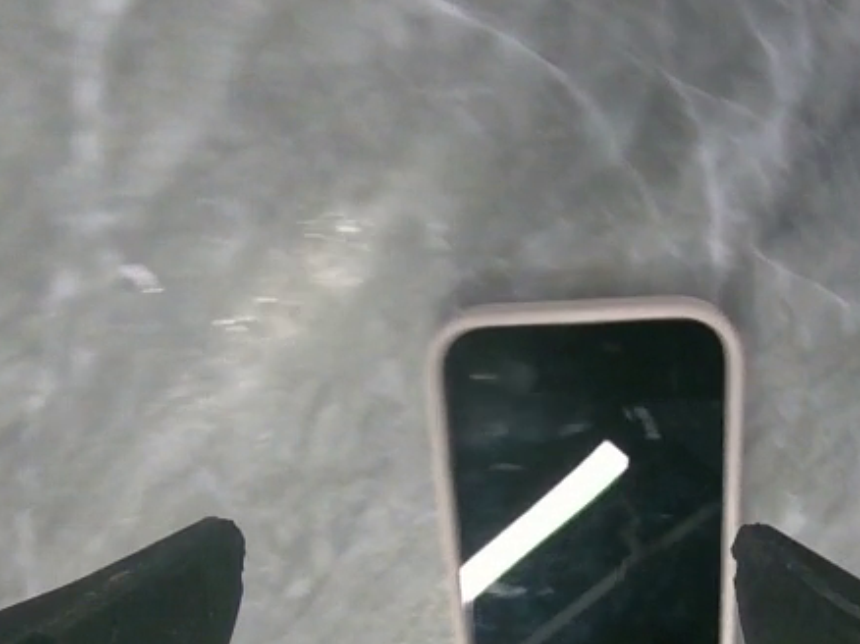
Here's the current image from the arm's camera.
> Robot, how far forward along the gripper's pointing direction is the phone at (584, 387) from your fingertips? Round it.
about 6 centimetres
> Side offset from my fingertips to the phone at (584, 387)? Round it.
2 centimetres right
